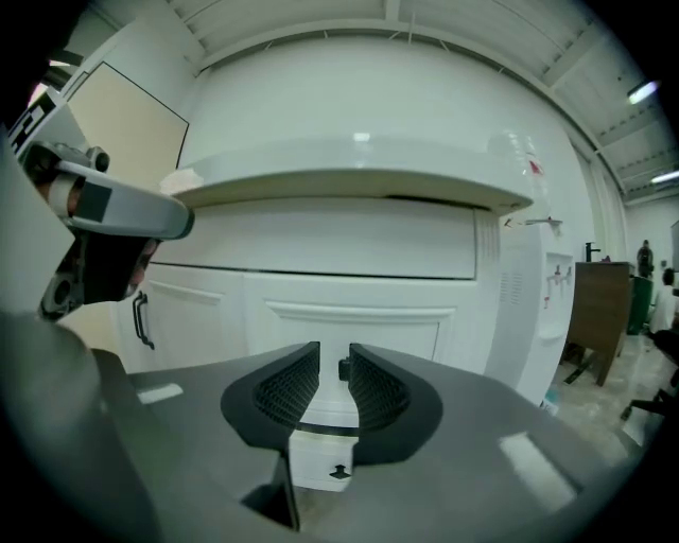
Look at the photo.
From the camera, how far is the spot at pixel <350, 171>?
13.4 cm.

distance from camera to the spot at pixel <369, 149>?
12.7 cm, roughly.

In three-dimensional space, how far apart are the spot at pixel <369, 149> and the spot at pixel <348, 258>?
~11.4 cm

